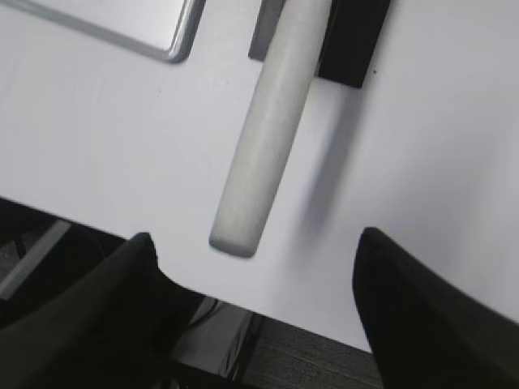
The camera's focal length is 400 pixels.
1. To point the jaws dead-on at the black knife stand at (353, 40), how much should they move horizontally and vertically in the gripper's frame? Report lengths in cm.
Right by 6.5 cm, up by 4.8 cm.
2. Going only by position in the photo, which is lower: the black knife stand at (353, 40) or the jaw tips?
The jaw tips.
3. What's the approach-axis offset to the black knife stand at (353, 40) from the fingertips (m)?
0.171 m.
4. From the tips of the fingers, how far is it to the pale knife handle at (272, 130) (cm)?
4.2 cm.
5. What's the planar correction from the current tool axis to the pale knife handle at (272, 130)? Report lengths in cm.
Right by 0.5 cm, up by 3.4 cm.
